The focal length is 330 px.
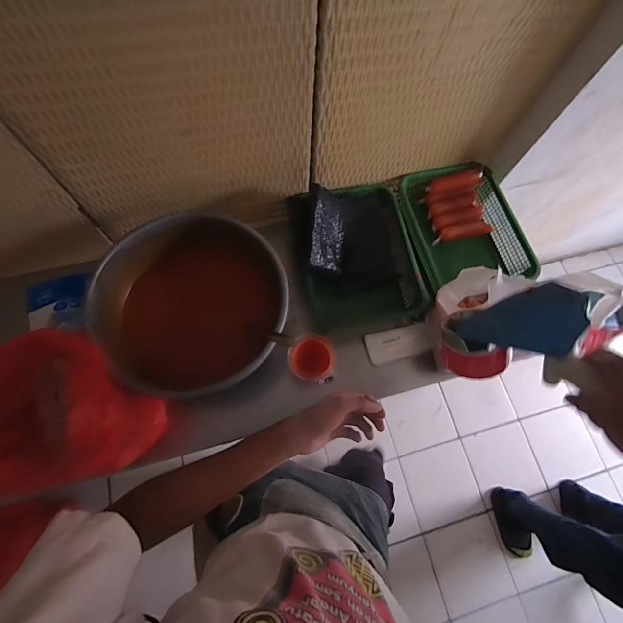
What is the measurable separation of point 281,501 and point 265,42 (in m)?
0.676

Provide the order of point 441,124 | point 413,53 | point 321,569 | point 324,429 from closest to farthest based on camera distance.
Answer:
point 321,569 < point 324,429 < point 413,53 < point 441,124

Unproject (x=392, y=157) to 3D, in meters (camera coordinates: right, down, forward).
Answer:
(0.190, -0.361, 0.780)

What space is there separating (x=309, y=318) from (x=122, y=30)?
59.6cm

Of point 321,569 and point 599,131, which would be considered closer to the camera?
point 321,569

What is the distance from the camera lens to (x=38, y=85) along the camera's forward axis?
505 millimetres

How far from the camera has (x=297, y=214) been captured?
2.402ft

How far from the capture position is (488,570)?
1356 mm

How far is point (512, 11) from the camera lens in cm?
53.4

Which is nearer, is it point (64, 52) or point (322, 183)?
point (64, 52)

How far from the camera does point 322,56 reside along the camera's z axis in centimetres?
53.0

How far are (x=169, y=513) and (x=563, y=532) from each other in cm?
125.8

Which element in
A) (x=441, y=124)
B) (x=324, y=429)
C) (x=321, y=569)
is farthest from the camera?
(x=441, y=124)

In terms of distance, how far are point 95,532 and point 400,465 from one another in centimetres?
136.6

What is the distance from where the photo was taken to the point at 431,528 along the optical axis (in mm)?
1393

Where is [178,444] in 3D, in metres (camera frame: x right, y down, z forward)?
(-0.314, 0.314, 0.782)

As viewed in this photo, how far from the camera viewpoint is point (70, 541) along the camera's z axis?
292mm

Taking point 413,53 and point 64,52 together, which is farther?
point 413,53

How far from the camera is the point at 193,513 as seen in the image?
0.427m

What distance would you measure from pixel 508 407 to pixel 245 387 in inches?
51.77

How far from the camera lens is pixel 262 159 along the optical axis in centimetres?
69.5

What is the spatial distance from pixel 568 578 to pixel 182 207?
1.883 metres

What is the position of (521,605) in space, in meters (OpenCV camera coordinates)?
(0.838, 1.172, 1.323)
